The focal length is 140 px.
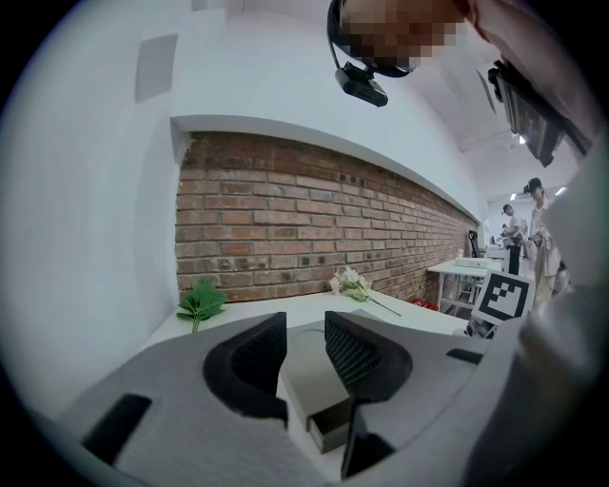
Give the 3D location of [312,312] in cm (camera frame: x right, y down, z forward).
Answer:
(2.7, 23.2, 44.1)

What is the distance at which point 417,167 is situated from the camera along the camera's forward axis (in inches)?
29.45

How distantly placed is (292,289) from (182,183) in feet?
2.02

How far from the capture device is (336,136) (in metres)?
0.51

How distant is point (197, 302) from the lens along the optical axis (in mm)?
340

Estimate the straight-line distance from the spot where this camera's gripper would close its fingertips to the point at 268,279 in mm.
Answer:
468

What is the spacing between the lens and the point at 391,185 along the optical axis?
84.5 cm

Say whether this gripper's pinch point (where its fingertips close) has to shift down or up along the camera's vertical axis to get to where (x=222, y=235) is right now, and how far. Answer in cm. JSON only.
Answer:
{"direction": "up", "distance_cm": 7.8}

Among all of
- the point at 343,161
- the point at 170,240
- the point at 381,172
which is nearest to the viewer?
the point at 170,240

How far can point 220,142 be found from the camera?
0.48 meters

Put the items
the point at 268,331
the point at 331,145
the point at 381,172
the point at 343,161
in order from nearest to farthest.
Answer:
the point at 268,331 → the point at 331,145 → the point at 343,161 → the point at 381,172

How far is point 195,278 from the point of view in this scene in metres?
0.44

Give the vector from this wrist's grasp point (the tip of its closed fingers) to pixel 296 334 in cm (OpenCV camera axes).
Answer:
(-2.4, 12.8, 14.3)

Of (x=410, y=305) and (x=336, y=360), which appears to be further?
(x=410, y=305)

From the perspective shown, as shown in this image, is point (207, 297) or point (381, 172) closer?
point (207, 297)

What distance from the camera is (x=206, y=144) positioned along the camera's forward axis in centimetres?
45.8

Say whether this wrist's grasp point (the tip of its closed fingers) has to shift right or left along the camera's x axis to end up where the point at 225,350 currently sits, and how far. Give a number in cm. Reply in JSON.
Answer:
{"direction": "left", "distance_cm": 4.2}

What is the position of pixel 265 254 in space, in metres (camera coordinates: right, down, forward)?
(-0.153, 0.048, 0.542)

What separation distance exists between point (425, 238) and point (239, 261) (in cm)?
137.6

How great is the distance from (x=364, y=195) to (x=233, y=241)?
2.288ft

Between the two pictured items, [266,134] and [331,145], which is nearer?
[266,134]

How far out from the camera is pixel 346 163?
706 mm

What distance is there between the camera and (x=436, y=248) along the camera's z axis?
1.10 m

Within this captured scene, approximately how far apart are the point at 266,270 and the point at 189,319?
0.31m

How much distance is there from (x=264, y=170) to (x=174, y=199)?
369mm

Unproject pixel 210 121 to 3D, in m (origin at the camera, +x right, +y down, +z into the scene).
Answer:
(-0.333, -0.431, 0.365)

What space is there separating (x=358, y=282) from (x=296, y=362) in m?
0.45
